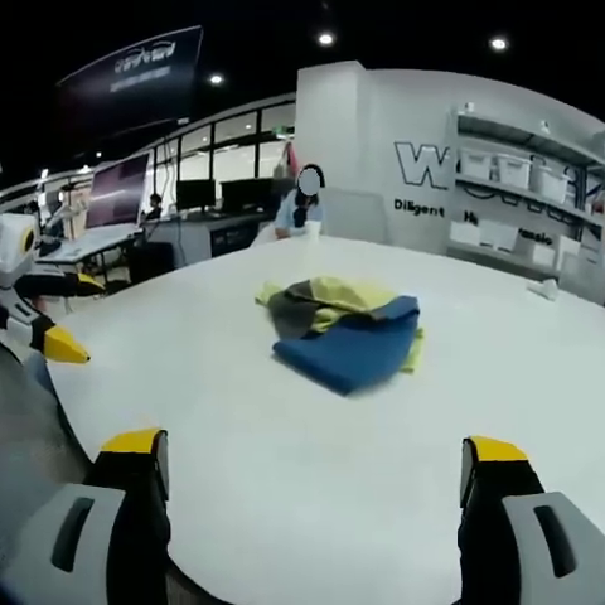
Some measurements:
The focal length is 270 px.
Q1. Can you estimate how wide the garment at (349, 334) actually is? Roughly is fine.
A1. 8 in.

